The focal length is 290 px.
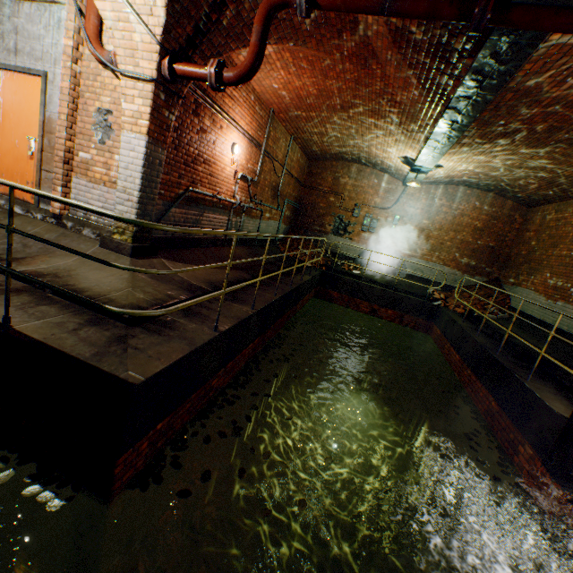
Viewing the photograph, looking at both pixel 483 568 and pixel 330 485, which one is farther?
pixel 330 485

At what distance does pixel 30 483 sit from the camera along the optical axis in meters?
2.95

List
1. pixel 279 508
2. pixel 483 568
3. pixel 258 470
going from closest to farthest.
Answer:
pixel 483 568 → pixel 279 508 → pixel 258 470

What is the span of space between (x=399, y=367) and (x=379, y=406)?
180 cm

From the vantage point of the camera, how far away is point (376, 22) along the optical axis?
430cm

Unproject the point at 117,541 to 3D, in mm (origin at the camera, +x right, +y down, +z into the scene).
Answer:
(-1764, 2662, 2994)

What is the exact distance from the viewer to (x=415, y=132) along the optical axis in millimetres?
7223

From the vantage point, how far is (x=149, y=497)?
3.37 metres

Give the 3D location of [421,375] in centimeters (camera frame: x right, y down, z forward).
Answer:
(495, 327, 1053)

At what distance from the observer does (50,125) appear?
4.87 m

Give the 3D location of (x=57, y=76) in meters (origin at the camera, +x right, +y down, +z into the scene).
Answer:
(-3.74, -3.43, 4.68)

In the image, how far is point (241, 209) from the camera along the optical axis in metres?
8.39

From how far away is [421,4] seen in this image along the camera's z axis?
3139 millimetres

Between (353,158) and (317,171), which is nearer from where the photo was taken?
(353,158)

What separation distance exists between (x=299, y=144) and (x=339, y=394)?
33.3 ft

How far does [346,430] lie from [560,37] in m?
10.8

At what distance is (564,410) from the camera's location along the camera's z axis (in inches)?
166

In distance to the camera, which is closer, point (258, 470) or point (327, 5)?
point (327, 5)

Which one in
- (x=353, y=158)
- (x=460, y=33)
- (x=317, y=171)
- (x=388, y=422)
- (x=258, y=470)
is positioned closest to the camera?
(x=460, y=33)

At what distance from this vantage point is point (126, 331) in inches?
124

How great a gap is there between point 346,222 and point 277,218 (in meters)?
3.70

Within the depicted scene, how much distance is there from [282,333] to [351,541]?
16.6 ft

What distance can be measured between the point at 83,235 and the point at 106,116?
6.52 feet
